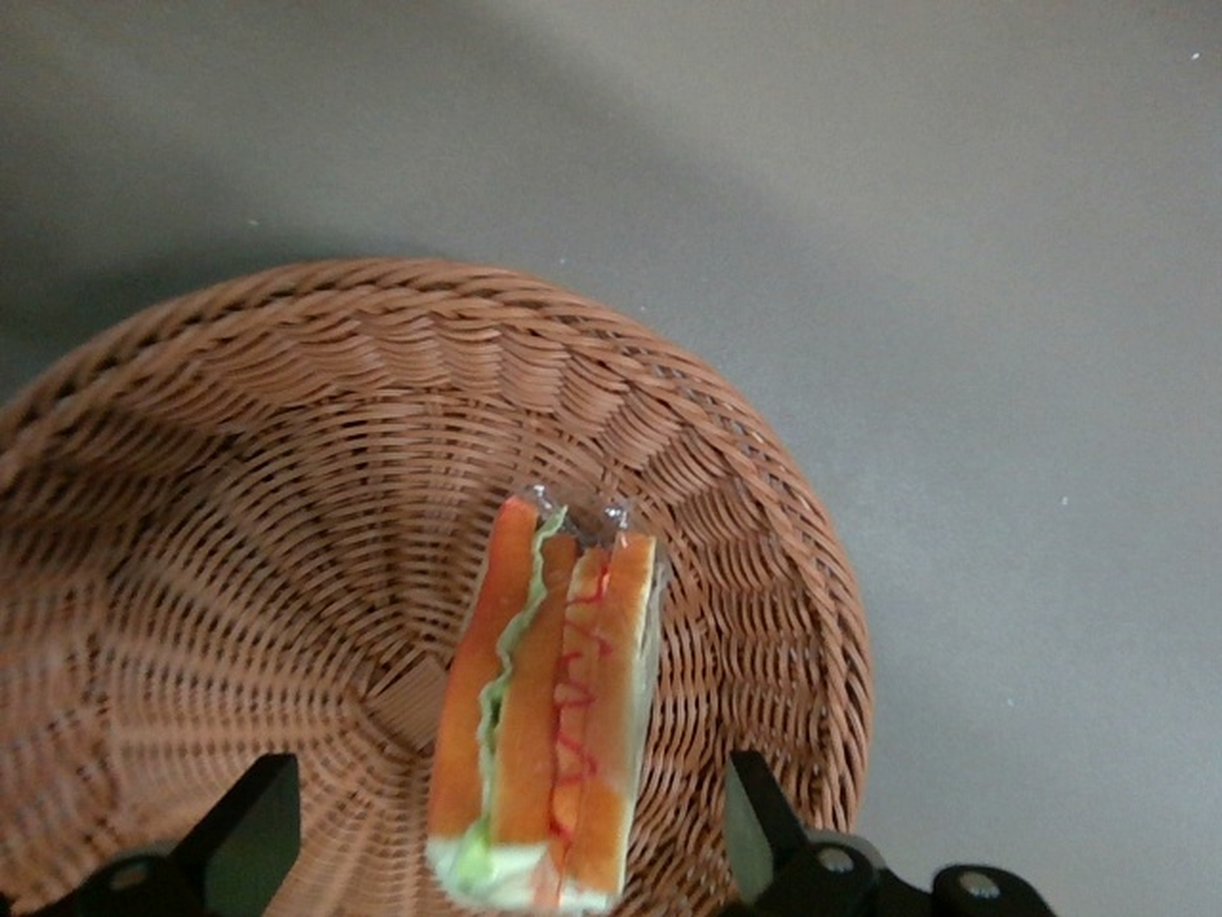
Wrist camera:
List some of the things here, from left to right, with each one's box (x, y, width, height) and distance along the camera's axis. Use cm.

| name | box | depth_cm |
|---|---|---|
| brown wicker basket | [0, 260, 871, 655] | 23.6 |
| wrapped hot dog sandwich | [428, 489, 238, 424] | 15.3 |

